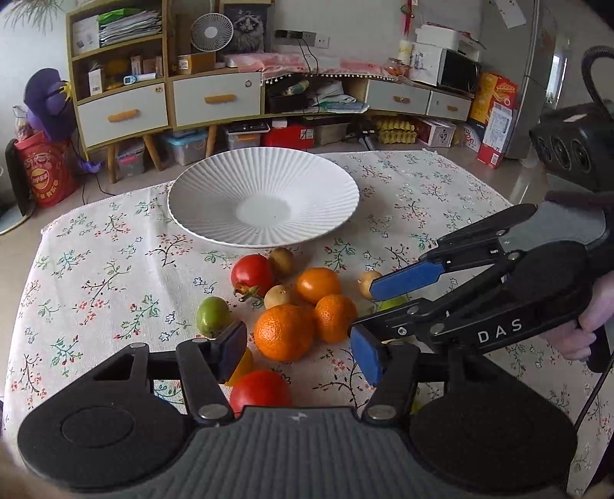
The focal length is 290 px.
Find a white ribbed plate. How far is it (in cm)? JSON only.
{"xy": [252, 196], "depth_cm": 34.8}
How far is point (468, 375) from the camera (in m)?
0.077
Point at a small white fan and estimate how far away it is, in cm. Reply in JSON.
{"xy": [212, 32], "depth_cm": 84.9}
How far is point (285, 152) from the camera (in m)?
0.375
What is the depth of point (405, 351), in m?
0.095
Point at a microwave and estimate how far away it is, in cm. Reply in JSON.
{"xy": [436, 66], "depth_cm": 123.2}
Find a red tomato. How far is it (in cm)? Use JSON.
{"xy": [252, 278], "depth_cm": 23.1}
